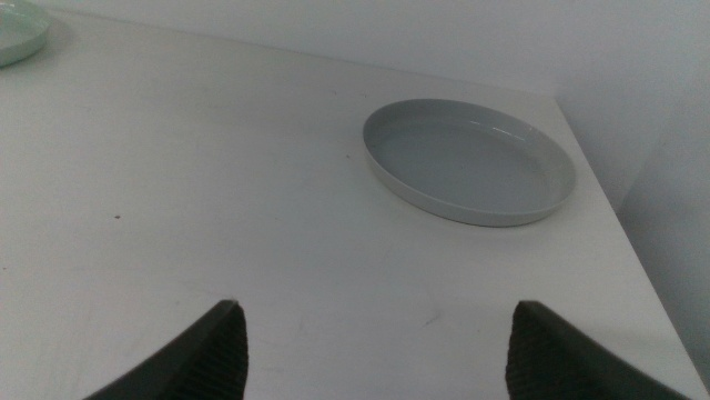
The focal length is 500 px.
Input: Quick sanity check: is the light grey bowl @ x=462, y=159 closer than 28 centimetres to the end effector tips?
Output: No
